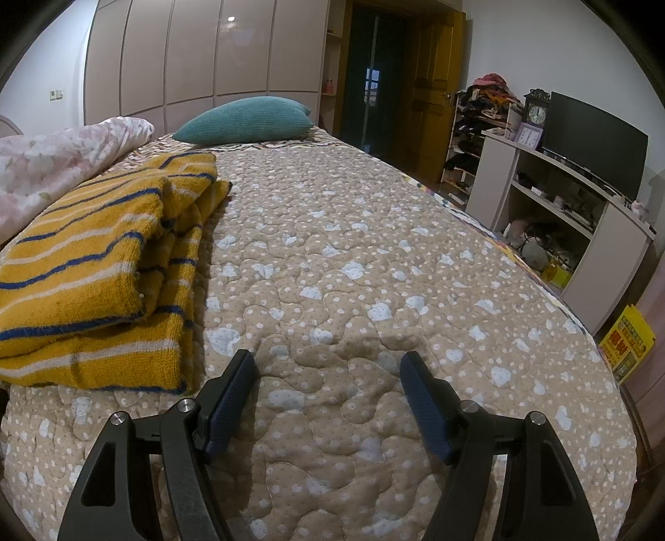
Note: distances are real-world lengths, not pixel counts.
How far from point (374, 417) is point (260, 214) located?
0.19m

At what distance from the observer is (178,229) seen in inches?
5.61

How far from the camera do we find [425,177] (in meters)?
2.33

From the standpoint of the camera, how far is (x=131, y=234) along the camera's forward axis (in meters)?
0.08

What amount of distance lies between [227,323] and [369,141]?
10.564ft

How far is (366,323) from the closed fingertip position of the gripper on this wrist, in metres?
0.03

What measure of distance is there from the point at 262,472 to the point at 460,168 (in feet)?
7.57

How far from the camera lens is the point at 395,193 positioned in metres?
0.30

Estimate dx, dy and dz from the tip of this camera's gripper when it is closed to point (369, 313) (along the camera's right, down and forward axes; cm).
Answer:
(2.1, -2.3, 0.8)

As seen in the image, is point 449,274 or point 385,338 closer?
point 385,338

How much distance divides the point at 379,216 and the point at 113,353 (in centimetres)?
23.3

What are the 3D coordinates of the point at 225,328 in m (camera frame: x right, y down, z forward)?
(-0.052, 0.020, 0.120)

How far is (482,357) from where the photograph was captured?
0.381 ft

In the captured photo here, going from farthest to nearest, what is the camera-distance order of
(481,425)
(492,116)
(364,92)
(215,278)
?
(364,92)
(492,116)
(215,278)
(481,425)

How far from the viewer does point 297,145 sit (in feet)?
1.92

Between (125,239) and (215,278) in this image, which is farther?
(215,278)

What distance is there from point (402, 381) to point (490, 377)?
5.0 cm

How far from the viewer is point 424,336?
0.13m

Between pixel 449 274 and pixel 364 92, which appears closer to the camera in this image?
pixel 449 274

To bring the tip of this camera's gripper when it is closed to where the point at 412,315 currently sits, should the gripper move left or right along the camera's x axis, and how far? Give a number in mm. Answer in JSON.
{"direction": "right", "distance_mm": 46}

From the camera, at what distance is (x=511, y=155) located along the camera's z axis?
3.403 feet

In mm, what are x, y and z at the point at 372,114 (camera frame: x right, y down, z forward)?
(515, -2074, 2516)

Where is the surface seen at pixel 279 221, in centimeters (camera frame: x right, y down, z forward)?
(-4.1, -5.6, 20.8)

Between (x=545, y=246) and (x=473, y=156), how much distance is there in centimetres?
92.5

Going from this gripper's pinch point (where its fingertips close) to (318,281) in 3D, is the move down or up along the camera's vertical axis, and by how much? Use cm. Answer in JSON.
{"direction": "up", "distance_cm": 4.0}

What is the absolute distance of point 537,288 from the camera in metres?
0.17

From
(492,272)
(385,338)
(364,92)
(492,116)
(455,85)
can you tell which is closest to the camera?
(385,338)
